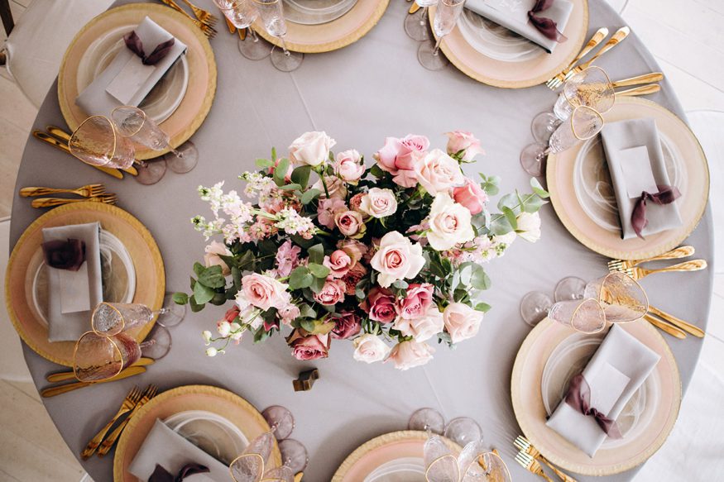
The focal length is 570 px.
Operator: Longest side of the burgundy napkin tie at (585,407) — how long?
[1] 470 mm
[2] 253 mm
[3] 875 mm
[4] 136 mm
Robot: [4] 136 mm
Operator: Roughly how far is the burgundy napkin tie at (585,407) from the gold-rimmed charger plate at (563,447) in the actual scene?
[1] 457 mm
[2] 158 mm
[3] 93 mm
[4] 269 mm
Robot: [3] 93 mm
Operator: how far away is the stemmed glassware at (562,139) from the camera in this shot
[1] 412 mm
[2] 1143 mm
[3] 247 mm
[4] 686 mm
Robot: [2] 1143 mm
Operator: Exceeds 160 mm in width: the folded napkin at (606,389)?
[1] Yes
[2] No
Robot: [2] No
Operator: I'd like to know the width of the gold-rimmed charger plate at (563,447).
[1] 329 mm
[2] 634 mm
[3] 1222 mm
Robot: [1] 329 mm
